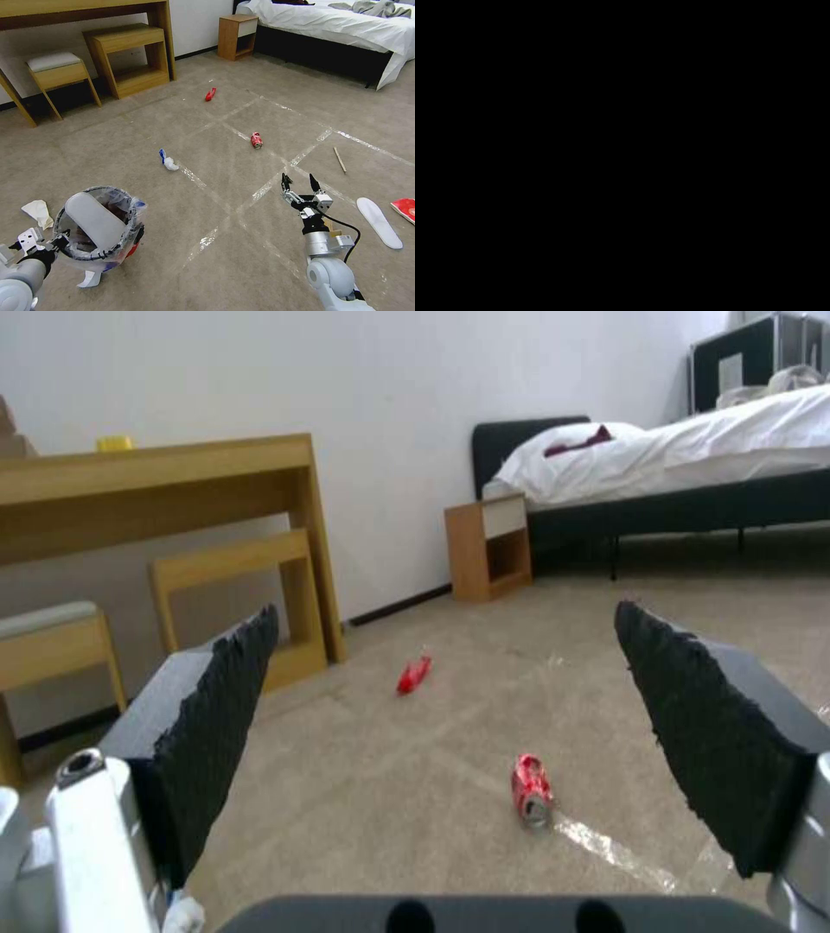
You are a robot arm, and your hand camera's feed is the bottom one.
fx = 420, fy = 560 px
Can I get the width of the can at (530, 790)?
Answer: 2.8 in
